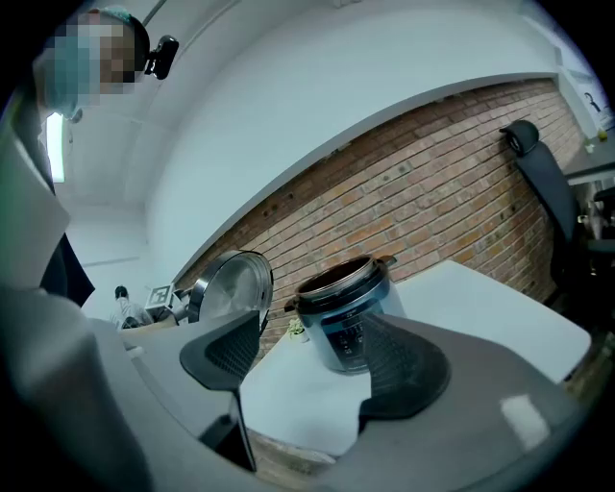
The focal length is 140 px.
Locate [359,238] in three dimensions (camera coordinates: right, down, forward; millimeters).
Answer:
(229, -19, 640)

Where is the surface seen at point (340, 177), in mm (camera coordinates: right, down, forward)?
(148, -312, 649)

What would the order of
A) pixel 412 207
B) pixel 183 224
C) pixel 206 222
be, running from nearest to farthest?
1. pixel 412 207
2. pixel 206 222
3. pixel 183 224

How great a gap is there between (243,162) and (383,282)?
2.768 ft

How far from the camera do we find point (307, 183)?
2.348 feet

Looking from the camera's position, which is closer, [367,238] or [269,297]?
[269,297]

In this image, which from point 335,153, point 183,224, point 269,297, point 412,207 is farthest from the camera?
point 183,224

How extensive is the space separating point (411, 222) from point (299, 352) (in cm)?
67.4

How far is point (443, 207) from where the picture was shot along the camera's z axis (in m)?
0.48

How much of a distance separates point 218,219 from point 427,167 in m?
1.14

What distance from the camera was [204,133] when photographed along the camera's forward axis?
2.809ft

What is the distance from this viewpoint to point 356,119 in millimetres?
463

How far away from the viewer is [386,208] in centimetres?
58.3

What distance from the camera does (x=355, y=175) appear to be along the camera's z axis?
622 mm

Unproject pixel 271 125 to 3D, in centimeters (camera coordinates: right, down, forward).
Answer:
(-19.4, -60.1, 61.2)

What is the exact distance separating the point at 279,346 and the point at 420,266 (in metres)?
0.69

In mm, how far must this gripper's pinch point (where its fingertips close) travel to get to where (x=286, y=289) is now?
750

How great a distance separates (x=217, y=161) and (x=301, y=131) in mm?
610

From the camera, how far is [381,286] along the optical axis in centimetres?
25.1

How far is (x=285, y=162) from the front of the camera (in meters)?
0.60

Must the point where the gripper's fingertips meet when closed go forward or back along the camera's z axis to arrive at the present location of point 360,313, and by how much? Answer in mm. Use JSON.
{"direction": "forward", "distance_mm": 118}

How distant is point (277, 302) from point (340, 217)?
24.49 inches

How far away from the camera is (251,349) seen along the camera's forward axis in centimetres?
7.2

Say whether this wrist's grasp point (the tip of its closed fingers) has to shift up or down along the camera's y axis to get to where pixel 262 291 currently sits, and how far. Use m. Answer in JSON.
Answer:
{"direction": "down", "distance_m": 0.073}

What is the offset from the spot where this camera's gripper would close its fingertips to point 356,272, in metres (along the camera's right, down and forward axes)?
(0.095, 0.002, 0.152)

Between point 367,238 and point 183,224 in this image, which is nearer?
point 367,238

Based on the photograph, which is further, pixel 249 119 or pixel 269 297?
pixel 249 119
